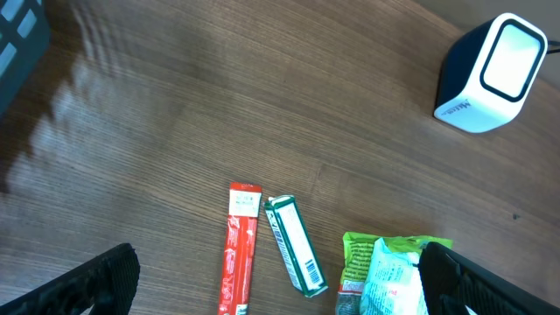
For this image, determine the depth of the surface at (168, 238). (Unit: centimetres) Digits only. 27.0
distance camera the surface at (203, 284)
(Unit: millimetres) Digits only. 273
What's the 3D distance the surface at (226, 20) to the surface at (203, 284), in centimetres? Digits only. 28.4
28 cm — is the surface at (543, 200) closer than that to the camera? No
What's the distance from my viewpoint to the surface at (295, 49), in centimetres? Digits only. 34.2
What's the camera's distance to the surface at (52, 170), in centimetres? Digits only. 25.1
